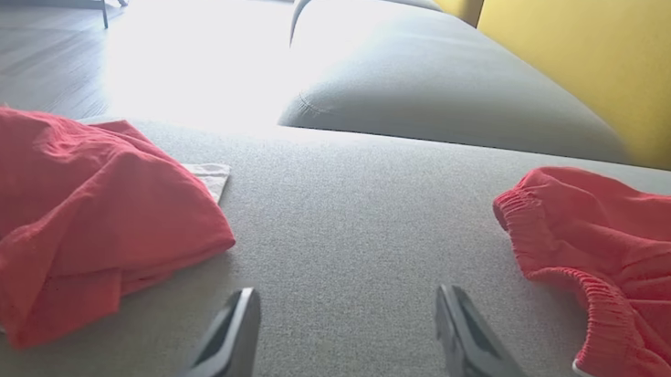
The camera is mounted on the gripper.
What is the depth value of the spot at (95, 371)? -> That's 19.8cm.
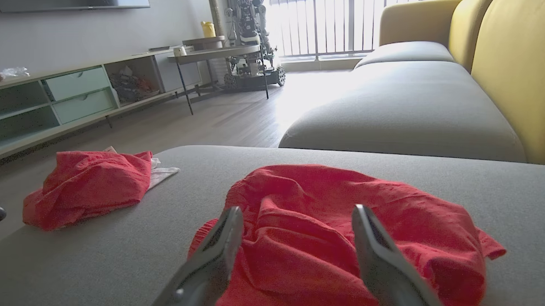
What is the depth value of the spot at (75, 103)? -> That's 194.6cm.
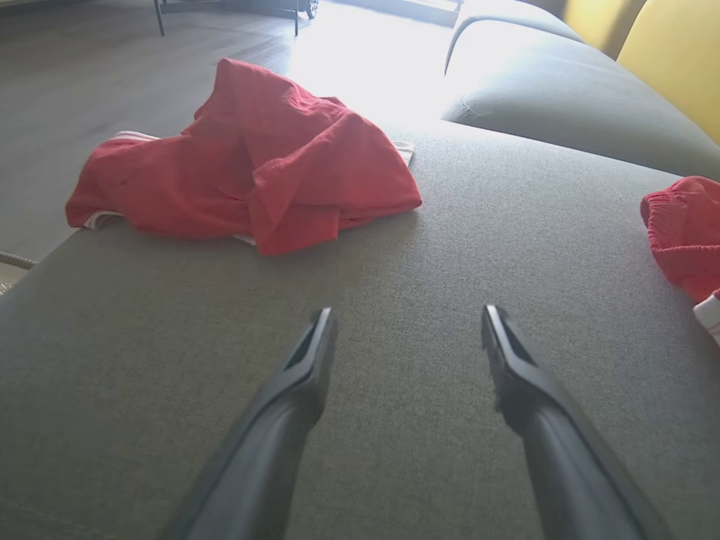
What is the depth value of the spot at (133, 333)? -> That's 19.9cm.
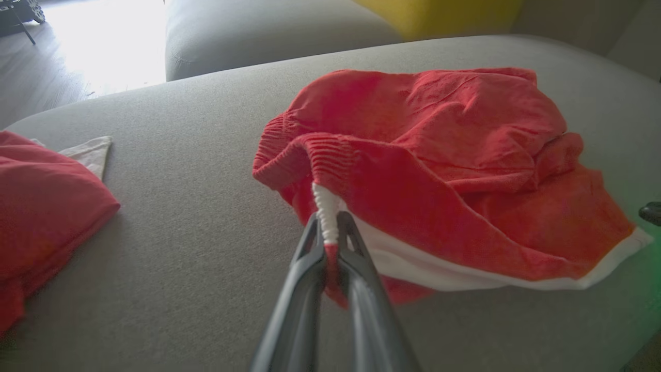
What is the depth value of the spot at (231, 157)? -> That's 22.6cm.
